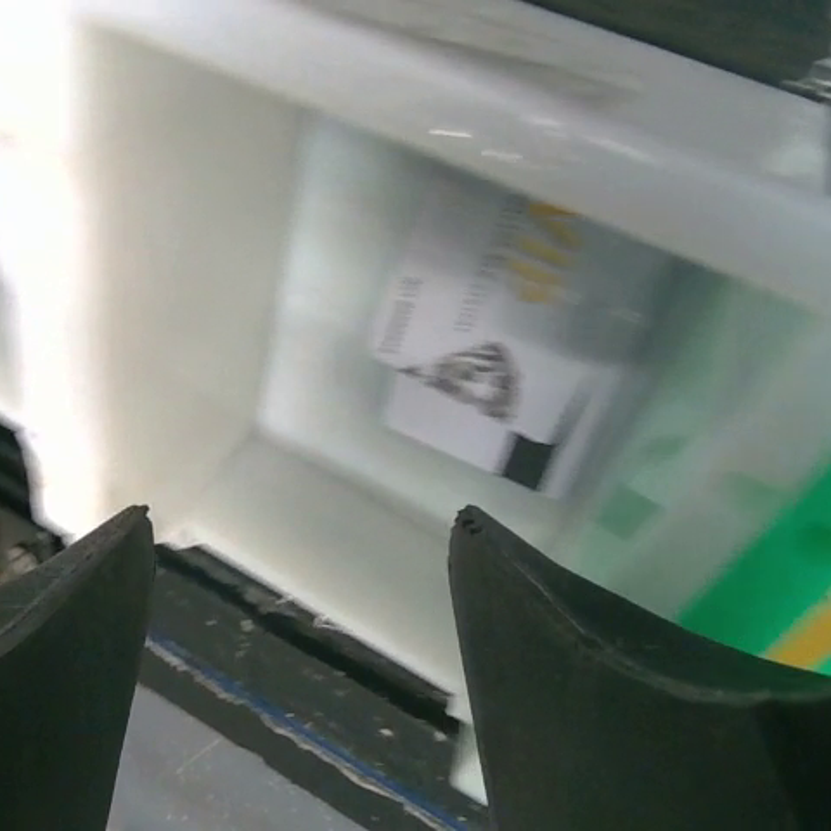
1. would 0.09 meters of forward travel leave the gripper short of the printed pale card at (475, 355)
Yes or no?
no
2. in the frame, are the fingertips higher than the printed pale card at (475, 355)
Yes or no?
no
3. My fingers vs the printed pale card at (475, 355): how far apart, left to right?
right 0.045 meters
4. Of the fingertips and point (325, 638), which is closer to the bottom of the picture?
point (325, 638)
